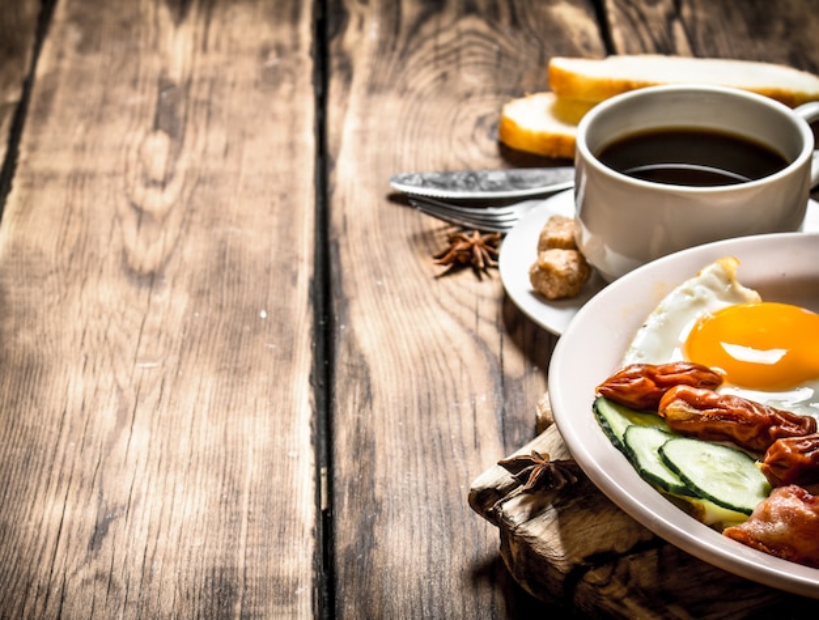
Operator: How much further from the camera does the toasted bread slice at column 542, row 124 appear to be than the black coffee at column 691, row 157?
A: 54mm
B: 108mm
Robot: B: 108mm
Operator: Does the star anise at column 540, row 471 appear closer to the camera than the brown sugar cube at column 559, row 274 in this picture?
A: Yes
B: No
Robot: A: Yes
Operator: How far would I have to move to get from the toasted bread slice at column 542, row 124 to the surface at column 229, row 457 in a straight line?
A: 1064mm
B: 2187mm
C: 517mm
D: 252mm
Robot: D: 252mm
Operator: Which one's nearer, the metal fork at column 475, row 213 or the cucumber slice at column 717, row 472?
A: the cucumber slice
B: the metal fork
Robot: A: the cucumber slice
Operator: How distant is the brown sugar cube at column 559, row 274 from the black coffee at column 691, row 157?
A: 77mm
B: 208mm
C: 341mm
D: 127mm
Robot: A: 77mm
